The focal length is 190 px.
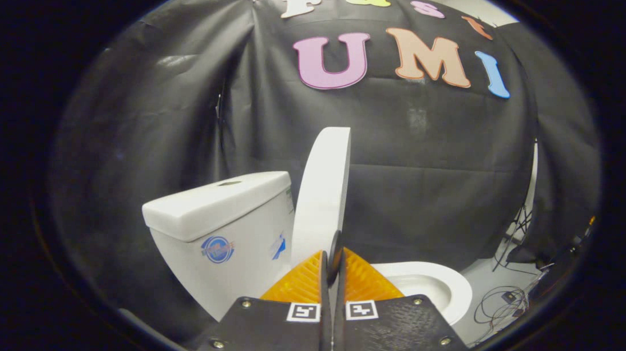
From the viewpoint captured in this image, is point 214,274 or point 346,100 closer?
point 214,274

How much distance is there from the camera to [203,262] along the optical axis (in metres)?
0.164

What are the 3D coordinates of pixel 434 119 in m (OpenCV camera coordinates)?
(0.448, -0.252, 0.568)

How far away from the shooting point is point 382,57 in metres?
0.561

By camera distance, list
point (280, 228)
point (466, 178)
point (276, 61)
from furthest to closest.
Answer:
1. point (276, 61)
2. point (466, 178)
3. point (280, 228)

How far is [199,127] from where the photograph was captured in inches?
20.99

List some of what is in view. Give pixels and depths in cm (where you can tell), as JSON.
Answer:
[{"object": "tank", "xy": [219, 225], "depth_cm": 20.1}, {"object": "toilet lid", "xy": [323, 191]}]

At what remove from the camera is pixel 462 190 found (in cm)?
57.1

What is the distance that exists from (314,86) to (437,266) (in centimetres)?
83.5

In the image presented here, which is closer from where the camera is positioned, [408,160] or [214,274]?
[214,274]

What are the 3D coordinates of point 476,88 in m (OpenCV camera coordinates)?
(0.677, -0.447, 0.479)

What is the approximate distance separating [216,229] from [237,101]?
0.633 metres

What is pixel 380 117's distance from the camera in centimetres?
62.6

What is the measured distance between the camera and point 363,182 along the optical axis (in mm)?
675

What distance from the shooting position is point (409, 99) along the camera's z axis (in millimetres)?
581

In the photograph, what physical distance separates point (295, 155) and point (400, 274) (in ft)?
1.947

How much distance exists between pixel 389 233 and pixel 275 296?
714 mm

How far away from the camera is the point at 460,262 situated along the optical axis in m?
0.617
